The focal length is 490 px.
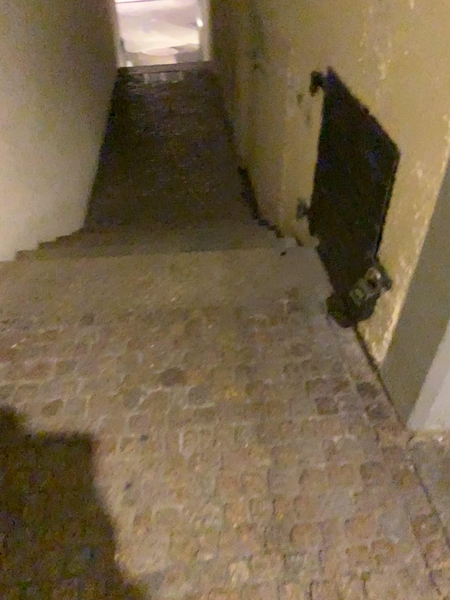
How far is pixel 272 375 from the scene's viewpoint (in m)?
1.52

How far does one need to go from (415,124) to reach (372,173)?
0.31 m

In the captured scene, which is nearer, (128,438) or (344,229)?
(128,438)

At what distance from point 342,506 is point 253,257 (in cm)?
102

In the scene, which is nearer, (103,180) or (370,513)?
(370,513)

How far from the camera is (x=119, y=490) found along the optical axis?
1.26 metres

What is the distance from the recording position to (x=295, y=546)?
45.1 inches

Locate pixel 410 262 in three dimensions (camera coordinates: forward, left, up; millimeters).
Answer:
(1174, -443, 74)

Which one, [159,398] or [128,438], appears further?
[159,398]

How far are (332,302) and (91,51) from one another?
3995mm

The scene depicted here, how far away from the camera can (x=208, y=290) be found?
5.98ft

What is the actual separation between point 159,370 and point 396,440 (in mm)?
716

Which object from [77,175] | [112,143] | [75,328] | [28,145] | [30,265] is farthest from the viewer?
[112,143]

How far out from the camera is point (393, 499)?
48.0 inches

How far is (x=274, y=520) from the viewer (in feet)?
3.90

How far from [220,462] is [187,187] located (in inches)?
125

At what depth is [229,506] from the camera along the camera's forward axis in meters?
1.22

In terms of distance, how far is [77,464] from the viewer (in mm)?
1317

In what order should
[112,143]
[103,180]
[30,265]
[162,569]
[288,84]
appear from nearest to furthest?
[162,569] < [30,265] < [288,84] < [103,180] < [112,143]

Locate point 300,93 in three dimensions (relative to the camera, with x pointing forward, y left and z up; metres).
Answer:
(2.14, -0.33, 0.87)

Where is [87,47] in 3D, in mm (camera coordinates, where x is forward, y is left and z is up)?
(4363, 1214, 2181)

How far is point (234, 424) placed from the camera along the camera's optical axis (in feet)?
4.57

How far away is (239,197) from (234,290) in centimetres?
234
